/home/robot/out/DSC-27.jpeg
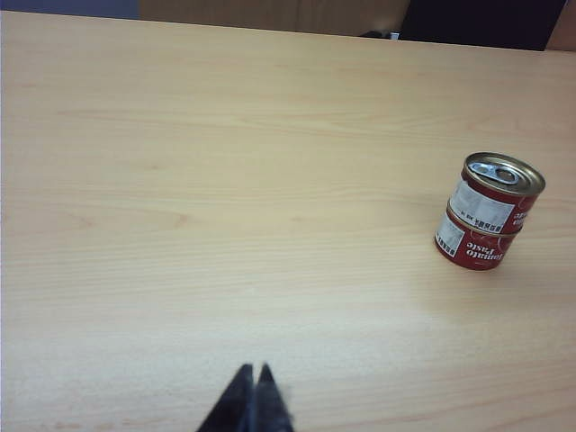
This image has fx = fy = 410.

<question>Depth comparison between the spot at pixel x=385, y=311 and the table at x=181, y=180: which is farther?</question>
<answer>the table at x=181, y=180</answer>
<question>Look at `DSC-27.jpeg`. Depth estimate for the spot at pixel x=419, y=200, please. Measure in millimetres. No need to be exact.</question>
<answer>Looks like 389 millimetres.</answer>
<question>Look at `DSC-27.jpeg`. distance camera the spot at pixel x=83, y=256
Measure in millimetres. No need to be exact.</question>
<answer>Looks like 285 millimetres.</answer>
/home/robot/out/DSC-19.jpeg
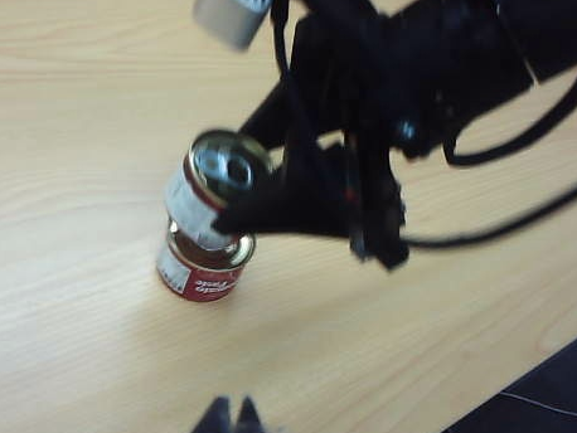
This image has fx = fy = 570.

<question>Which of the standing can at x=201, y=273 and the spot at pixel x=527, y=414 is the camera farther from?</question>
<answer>Farther: the spot at pixel x=527, y=414</answer>
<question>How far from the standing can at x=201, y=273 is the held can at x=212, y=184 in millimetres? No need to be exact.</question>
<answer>Straight line: 69 millimetres.</answer>
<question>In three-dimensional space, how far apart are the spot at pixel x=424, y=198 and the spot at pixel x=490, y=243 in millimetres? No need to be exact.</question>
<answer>Approximately 67 millimetres.</answer>
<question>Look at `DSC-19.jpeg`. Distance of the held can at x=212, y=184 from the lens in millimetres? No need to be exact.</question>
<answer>Looks like 286 millimetres.</answer>
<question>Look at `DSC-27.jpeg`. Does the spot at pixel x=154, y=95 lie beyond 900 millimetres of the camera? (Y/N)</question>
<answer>N</answer>
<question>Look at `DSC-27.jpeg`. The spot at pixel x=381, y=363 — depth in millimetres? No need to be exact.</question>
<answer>Approximately 243 millimetres.</answer>
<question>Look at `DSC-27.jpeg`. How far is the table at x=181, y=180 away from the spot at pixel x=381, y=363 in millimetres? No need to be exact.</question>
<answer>Roughly 234 millimetres in a straight line.</answer>
